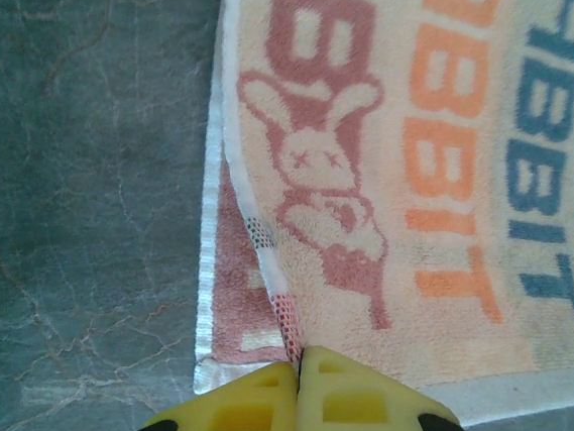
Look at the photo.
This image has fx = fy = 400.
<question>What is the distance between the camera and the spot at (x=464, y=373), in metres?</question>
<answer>0.170m</answer>
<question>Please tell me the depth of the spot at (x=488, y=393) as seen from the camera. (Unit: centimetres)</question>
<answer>16.8cm</answer>
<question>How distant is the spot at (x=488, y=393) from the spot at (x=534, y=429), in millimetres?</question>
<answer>109mm</answer>
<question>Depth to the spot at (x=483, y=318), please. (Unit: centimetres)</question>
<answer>17.9cm</answer>
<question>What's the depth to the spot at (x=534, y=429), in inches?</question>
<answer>9.3in</answer>
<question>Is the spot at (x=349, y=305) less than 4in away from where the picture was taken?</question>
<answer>no</answer>
